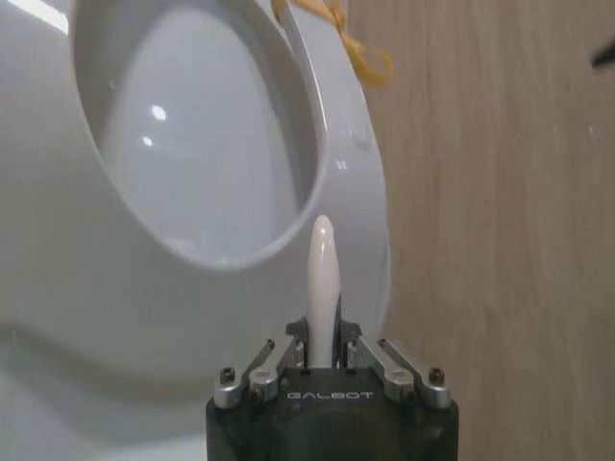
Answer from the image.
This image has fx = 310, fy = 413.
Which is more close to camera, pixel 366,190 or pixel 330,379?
pixel 330,379
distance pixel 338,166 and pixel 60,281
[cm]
approximately 23.5 centimetres
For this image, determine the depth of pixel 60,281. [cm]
approximately 19.6 centimetres
